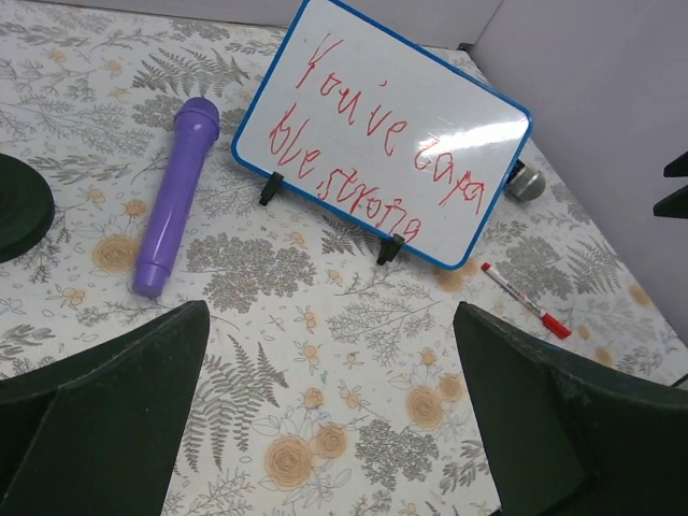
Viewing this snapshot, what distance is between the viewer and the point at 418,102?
0.48 metres

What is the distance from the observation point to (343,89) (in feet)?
1.53

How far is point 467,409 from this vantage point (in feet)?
1.42

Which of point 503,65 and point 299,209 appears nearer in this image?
point 299,209

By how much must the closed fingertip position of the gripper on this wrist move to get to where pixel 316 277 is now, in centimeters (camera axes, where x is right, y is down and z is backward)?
(-1.9, -0.1, -29.9)

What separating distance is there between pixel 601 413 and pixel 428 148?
44.4cm

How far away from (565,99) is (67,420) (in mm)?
902

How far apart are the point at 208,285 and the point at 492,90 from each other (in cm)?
38.4

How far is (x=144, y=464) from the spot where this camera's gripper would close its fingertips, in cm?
7.3

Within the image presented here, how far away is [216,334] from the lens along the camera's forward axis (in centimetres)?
37.7

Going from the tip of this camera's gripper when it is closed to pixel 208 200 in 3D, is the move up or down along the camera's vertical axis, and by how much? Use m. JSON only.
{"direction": "up", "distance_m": 0.083}

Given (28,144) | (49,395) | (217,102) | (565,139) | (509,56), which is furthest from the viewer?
(509,56)

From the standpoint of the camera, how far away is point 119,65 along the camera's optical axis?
0.50m

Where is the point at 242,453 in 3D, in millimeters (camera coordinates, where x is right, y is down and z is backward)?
(-75, 153, -336)

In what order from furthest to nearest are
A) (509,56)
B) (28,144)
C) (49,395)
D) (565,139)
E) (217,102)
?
(509,56), (565,139), (217,102), (28,144), (49,395)

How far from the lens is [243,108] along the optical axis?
541mm

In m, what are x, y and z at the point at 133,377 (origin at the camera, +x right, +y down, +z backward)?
(-0.046, 0.026, -0.095)

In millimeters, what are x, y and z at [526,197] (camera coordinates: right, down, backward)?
(294, -100, -646)

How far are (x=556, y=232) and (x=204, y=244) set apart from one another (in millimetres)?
535

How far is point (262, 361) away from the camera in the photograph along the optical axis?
1.247 feet

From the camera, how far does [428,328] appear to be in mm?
468

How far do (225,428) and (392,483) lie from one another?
154mm

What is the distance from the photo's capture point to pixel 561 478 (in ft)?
0.27

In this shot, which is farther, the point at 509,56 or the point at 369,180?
the point at 509,56

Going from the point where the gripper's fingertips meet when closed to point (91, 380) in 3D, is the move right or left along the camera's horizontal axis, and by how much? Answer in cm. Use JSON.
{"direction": "left", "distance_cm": 4.5}

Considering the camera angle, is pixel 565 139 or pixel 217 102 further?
pixel 565 139

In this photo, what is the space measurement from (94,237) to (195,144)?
0.13 meters
